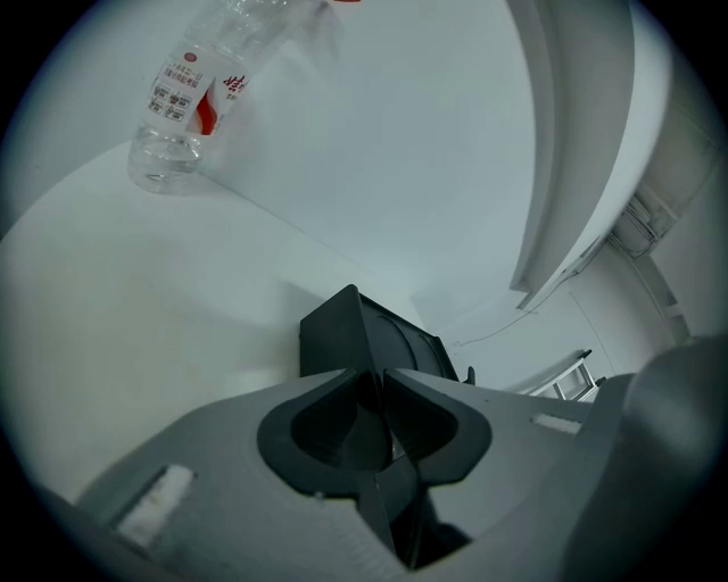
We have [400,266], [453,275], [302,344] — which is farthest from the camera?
[453,275]

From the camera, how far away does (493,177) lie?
29.6cm

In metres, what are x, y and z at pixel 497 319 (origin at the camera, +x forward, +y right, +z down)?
(1.517, 1.372, 0.336)

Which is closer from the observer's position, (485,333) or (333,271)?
(333,271)

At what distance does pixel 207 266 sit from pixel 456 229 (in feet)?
1.62

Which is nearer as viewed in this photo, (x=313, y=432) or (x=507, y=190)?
(x=313, y=432)

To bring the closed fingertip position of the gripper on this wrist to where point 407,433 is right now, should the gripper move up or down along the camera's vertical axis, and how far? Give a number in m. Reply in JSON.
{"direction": "down", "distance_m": 0.022}

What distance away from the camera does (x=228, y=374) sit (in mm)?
96

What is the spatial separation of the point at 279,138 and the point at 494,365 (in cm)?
211.8

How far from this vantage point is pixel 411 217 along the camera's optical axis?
0.34 m

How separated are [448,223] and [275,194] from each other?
372 millimetres

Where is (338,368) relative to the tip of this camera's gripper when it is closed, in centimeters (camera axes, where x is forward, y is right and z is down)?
(1.0, -2.8, 0.7)

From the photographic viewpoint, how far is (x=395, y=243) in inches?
15.27

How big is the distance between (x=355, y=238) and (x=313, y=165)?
161 mm

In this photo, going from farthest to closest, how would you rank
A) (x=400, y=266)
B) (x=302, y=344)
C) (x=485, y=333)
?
(x=485, y=333), (x=400, y=266), (x=302, y=344)

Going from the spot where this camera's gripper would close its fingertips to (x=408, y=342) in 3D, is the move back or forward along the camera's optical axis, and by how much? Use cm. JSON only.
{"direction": "forward", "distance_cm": 6.8}

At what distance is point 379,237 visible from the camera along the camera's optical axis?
0.36 meters

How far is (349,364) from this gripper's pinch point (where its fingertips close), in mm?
20

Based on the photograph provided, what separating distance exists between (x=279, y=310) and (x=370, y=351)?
10.9 cm

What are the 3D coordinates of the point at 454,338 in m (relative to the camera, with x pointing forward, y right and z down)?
(1.656, 0.935, 0.532)

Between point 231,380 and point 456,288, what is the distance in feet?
2.70

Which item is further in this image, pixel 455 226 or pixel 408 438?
pixel 455 226

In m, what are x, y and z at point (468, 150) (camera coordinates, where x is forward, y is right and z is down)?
(0.235, 0.186, -0.250)

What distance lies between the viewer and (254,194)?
0.673 feet

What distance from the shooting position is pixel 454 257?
0.52 meters

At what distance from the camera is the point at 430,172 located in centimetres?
26.0

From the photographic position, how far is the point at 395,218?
327 mm
